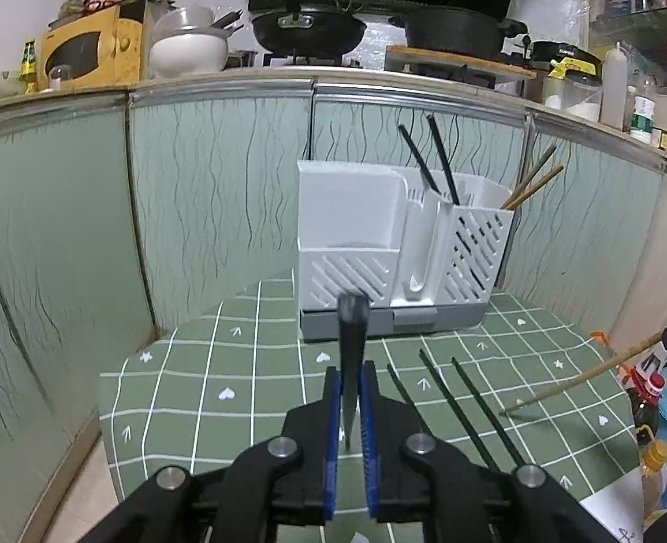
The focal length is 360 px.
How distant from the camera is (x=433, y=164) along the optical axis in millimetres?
681

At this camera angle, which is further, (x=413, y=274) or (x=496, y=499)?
(x=413, y=274)

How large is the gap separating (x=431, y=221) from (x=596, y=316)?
2.488 ft

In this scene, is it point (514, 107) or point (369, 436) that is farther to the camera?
point (514, 107)

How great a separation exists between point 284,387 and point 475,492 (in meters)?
0.29

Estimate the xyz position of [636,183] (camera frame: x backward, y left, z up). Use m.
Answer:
(-0.606, -0.727, 0.228)

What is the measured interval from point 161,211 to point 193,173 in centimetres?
13.5

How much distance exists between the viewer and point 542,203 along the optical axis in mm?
666

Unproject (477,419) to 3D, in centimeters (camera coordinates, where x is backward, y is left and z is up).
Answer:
(-29.4, -13.5, -13.8)

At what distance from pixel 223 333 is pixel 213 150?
19.05 inches

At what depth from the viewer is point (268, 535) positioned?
5.2 centimetres

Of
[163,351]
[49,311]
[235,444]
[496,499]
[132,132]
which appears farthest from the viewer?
[132,132]

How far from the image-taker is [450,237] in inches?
14.26

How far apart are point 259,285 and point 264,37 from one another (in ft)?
2.37

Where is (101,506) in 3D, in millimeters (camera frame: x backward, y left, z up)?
(-518, 511, -495)

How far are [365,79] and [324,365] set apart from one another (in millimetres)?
553

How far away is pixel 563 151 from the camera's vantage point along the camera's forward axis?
0.61 m

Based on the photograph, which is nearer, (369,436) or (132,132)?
(369,436)

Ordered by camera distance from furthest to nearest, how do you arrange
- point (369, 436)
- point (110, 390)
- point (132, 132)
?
point (132, 132) → point (110, 390) → point (369, 436)

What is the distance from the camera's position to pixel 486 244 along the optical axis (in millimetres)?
376

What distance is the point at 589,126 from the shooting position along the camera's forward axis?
57.9 cm

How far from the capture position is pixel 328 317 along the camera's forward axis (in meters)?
0.38

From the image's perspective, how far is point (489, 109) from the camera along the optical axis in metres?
0.61
